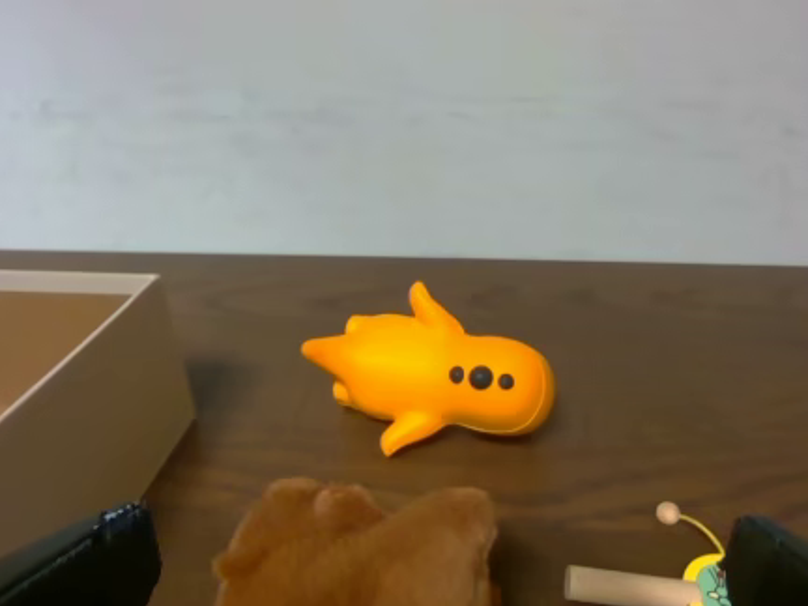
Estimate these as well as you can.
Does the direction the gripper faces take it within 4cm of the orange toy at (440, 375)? nope
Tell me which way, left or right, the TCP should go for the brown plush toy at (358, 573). I'd say left.
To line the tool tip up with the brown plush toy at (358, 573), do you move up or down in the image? Shift down, then it points at the brown plush toy at (358, 573).
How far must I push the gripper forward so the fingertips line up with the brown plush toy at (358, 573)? Roughly 8.3cm.
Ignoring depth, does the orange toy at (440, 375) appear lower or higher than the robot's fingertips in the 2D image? In the 2D image, the orange toy at (440, 375) appears higher than the robot's fingertips.
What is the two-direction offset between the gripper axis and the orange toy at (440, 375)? The sideways and vertical offset from the gripper's axis to the orange toy at (440, 375) is 0.1cm to the right and 9.2cm down.
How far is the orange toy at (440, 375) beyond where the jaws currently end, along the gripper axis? 23.1cm more.
